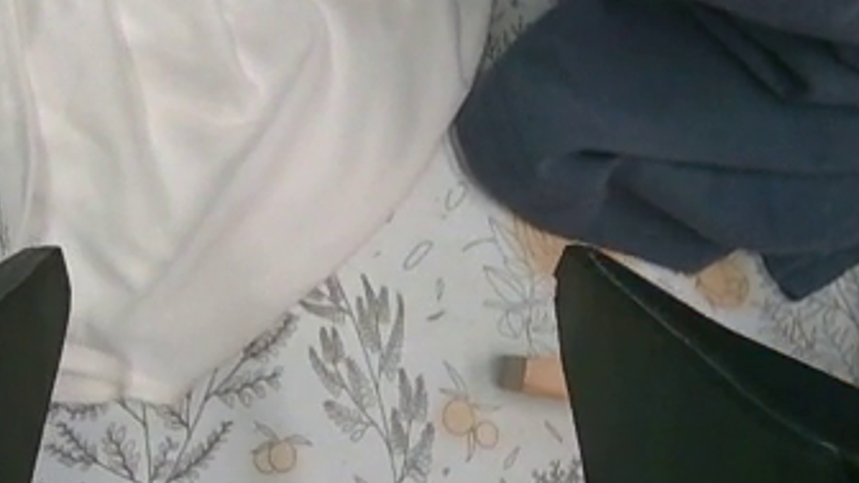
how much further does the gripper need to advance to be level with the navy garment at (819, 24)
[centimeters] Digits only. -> 11.3
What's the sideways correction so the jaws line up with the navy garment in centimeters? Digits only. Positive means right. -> 13.3
